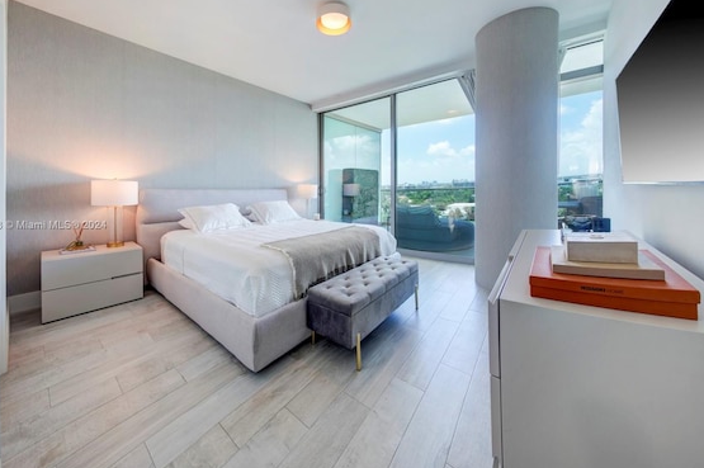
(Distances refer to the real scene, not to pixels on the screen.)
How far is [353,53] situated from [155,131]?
248cm

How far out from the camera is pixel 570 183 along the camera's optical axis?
3.01 m

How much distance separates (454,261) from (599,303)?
11.5 feet

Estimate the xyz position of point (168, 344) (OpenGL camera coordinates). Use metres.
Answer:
(-1.30, -0.77, -2.02)

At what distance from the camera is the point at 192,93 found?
349 centimetres

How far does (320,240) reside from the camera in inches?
93.5

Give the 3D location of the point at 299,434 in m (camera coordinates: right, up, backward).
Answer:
(-0.24, -0.90, -1.31)

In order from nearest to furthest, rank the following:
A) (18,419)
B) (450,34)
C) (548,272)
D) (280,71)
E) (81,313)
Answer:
(548,272), (18,419), (81,313), (450,34), (280,71)

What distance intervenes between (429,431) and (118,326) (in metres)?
2.40

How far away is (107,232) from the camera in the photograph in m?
2.98

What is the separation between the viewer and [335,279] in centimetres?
209

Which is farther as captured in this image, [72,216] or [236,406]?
[72,216]

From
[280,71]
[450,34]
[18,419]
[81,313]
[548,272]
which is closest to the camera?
[548,272]

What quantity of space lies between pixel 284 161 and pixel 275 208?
1.18m

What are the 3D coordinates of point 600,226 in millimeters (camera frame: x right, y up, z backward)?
(1551, 52, -1778)

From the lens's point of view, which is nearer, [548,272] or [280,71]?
[548,272]

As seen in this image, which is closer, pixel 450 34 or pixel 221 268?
pixel 221 268

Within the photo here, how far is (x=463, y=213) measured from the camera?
13.1 ft

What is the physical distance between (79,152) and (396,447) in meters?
3.68

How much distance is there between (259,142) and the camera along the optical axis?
4.32 metres

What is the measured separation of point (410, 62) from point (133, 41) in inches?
123

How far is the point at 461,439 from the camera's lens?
128 centimetres

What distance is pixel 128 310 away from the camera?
8.42ft
